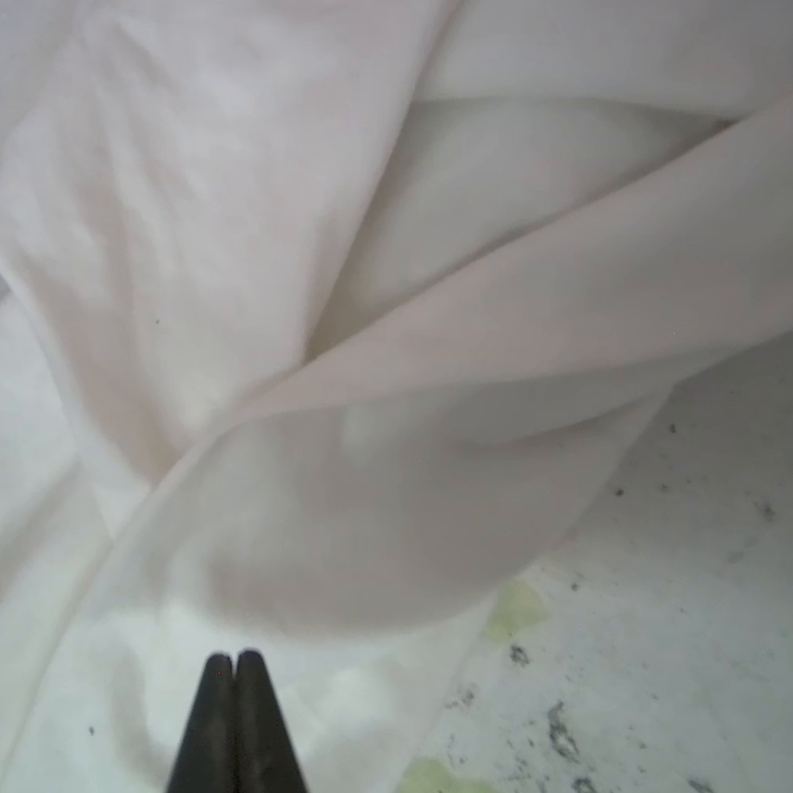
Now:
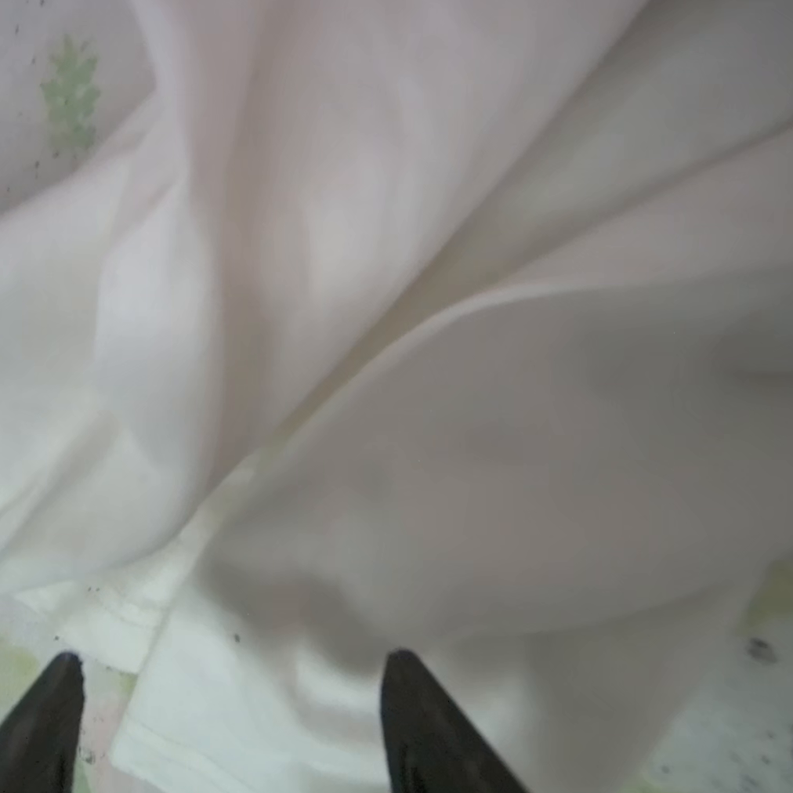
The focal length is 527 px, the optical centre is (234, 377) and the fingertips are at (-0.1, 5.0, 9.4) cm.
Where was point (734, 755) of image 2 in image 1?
[509, 742]
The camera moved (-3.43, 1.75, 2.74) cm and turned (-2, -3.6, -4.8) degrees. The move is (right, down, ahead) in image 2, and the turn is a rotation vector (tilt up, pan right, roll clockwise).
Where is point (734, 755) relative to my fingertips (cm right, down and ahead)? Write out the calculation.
In image 1: (509, 742)
Lens distortion: small
Without the rotation = (509, 742) rotated by (2, 3.6, 4.8) degrees = (514, 750)
Shift in x = 514 − 734 = -220 px
Pixels from centre = 514 − 234 = 280 px
Depth = (focal length × move right − pixels from centre × move ahead) ÷ shift = (527 × (-3.43) − 280 × 2.74) ÷ (-220) = (-1807.61 − 767.2) ÷ (-220) = -2574.81 ÷ (-220) = 11.7 cm
Right of the camera ≈ 11.2 cm
Down from the camera ≈ 7.9 cm
Offset = (right, down, depth) − fingertips = (11.2, 7.9, 11.7) − (-0.1, 5.0, 9.4) = (11.3, 2.9, 2.3) cm
Between the fingers? no
